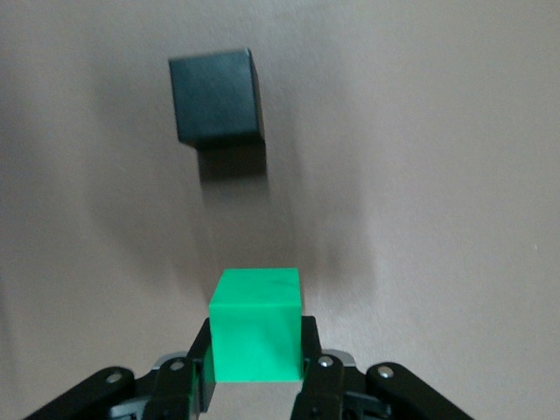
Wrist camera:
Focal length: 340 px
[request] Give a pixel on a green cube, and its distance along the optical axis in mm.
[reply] (x=257, y=325), 126 mm
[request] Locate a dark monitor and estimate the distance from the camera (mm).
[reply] not in this picture
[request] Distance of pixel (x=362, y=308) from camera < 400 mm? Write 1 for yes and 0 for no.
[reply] 1
